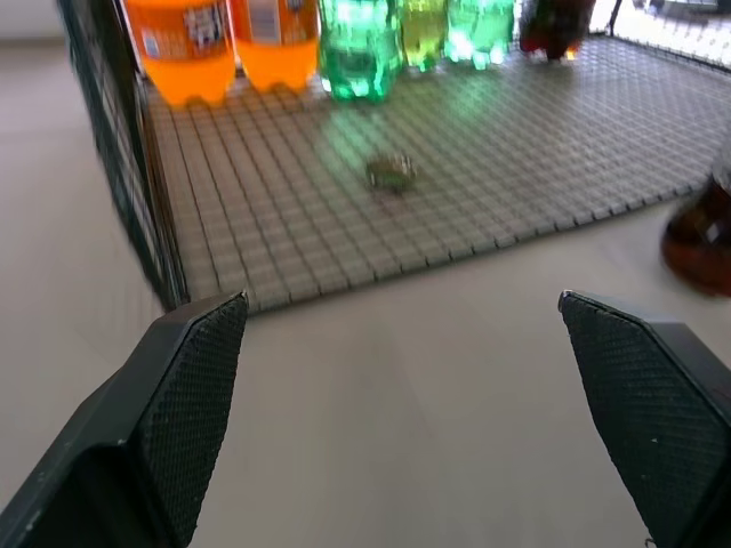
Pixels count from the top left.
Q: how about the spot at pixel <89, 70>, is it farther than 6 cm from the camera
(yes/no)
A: yes
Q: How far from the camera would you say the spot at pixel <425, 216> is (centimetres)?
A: 23.5 cm
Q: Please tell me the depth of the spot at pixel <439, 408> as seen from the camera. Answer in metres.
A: 0.152 m
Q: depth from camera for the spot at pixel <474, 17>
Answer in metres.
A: 0.371 m
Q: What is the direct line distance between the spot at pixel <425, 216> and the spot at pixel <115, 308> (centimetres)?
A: 14.8 cm
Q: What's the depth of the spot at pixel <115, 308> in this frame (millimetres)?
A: 180 mm
